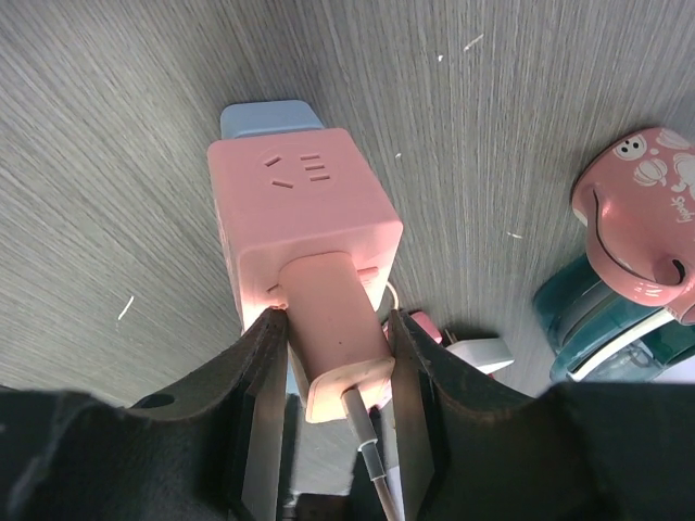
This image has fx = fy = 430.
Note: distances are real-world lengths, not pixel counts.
Measured point to point, pixel x=366, y=45 and pixel x=319, y=167 are 7.9 centimetres apart.
Looking through the camera, pixel x=366, y=45 is about 18.7 centimetres away.
From where the picture was taken, pixel x=153, y=258 is about 23.6 centimetres away.
The real-world distance between pixel x=153, y=258 and pixel x=437, y=238 is approximately 19.3 centimetres.
From the camera, pixel x=343, y=148 is more distant than pixel x=327, y=229 by 2.3 centimetres.
The camera is separated from pixel x=540, y=296 by 45.7 centimetres.
Of pixel x=319, y=167 and pixel x=437, y=238, the camera is closer to pixel x=319, y=167.
